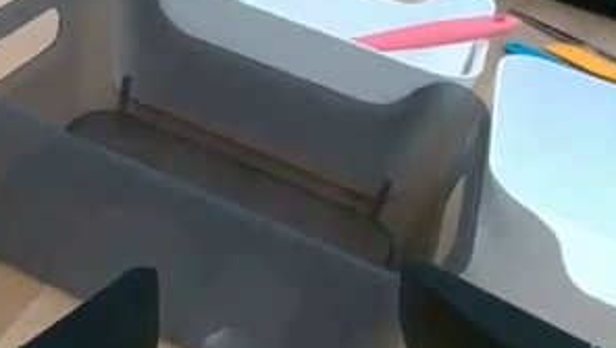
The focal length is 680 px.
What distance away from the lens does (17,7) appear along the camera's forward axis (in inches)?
10.09

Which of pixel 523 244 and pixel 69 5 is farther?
pixel 69 5

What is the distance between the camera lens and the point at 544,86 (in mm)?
352

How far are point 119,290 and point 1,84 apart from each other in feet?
0.72

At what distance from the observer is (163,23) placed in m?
0.33

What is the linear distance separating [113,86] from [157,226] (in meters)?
0.16

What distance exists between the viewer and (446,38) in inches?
14.22

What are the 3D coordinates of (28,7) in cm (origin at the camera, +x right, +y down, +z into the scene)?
(-11.5, -6.9, 26.4)

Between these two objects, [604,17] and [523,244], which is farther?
[604,17]

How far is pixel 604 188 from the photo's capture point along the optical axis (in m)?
0.38

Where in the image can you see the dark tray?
(207, 184)

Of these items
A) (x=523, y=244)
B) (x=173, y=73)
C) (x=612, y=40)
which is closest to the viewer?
(x=523, y=244)

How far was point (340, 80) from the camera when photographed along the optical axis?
1.044 feet

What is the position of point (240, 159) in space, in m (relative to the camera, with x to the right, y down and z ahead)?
(-0.037, -0.008, 0.354)

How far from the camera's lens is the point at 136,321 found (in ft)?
0.28

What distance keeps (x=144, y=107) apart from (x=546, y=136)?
0.689 feet

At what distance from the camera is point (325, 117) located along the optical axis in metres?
0.33

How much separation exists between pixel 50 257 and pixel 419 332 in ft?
0.60
